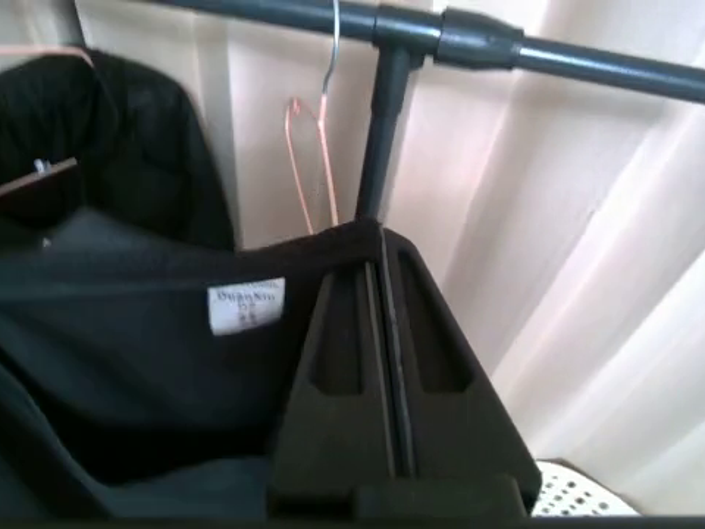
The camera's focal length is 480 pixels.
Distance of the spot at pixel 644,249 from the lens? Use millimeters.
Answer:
Around 624 mm.
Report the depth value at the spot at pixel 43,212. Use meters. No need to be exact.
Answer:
Maybe 0.48 m.
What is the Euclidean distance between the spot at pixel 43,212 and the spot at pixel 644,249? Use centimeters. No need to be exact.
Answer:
Looks like 71 cm.
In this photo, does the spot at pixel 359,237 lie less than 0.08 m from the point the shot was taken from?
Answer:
no
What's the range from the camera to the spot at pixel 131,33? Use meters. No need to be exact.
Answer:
The camera is 0.51 m from the spot at pixel 131,33.
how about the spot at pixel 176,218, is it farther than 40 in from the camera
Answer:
no
